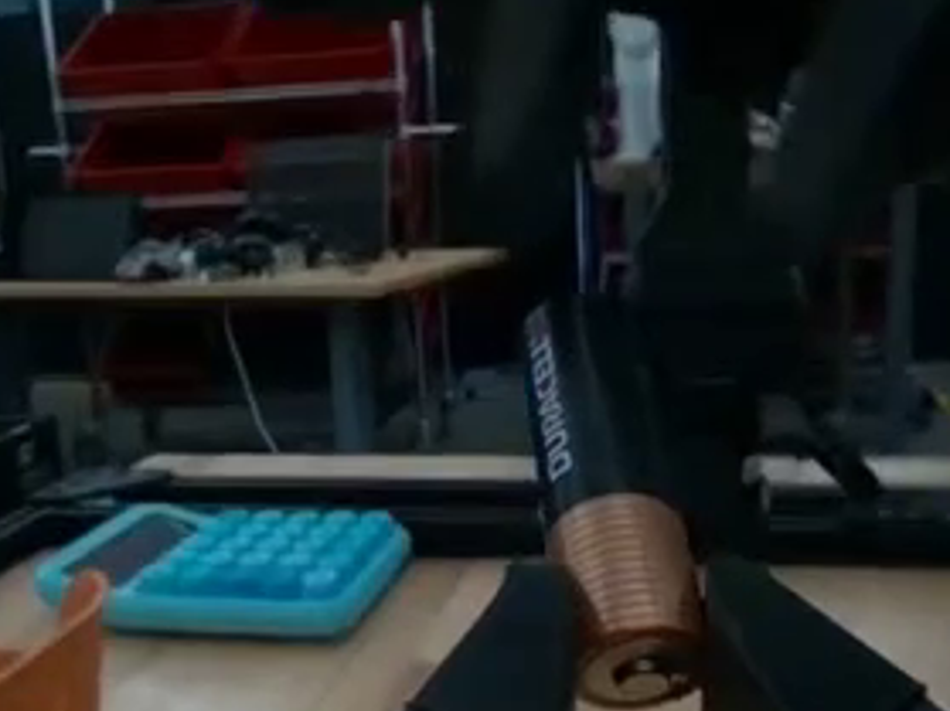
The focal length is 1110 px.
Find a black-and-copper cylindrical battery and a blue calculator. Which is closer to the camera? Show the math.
Black-and-copper cylindrical battery: pixel (614, 528), depth ~ 10.7 cm
Blue calculator: pixel (280, 573), depth ~ 48.8 cm
Depths: 10.7 < 48.8
Closer to the camera: black-and-copper cylindrical battery
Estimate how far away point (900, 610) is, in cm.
47.5
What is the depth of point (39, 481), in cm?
230.0
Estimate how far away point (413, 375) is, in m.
3.339
